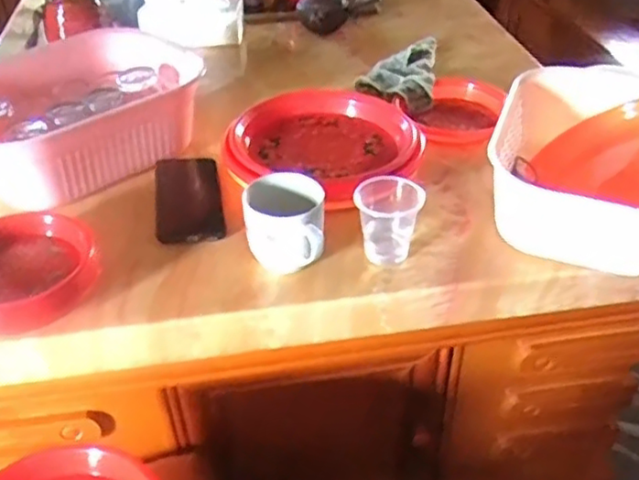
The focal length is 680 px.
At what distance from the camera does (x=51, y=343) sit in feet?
2.047

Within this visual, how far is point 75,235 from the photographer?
26.87 inches

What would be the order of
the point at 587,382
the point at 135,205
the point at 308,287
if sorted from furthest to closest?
the point at 587,382 > the point at 135,205 > the point at 308,287

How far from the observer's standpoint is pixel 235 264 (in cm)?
69.8

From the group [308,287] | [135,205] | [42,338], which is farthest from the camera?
[135,205]

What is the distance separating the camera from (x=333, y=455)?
39.85 inches

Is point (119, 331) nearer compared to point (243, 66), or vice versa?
point (119, 331)

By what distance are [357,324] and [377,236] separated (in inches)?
3.56

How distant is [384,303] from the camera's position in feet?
2.160

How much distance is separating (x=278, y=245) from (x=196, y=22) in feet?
2.301

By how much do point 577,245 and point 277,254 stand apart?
29.1 centimetres

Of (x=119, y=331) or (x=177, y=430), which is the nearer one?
(x=119, y=331)

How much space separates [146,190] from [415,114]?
0.395 m

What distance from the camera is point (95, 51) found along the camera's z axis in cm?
90.6

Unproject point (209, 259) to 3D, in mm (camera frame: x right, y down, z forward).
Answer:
(-115, 20, 703)

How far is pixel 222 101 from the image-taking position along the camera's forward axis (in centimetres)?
97.1

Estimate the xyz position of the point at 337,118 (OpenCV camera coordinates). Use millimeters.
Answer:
(24, -162, 903)

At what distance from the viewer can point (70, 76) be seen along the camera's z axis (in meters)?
0.887

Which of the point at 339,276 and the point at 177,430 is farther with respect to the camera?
the point at 177,430

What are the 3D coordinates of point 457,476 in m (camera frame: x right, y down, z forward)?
(0.192, 0.329, 0.941)

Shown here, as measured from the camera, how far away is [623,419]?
3.844ft

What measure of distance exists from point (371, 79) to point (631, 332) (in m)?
0.511
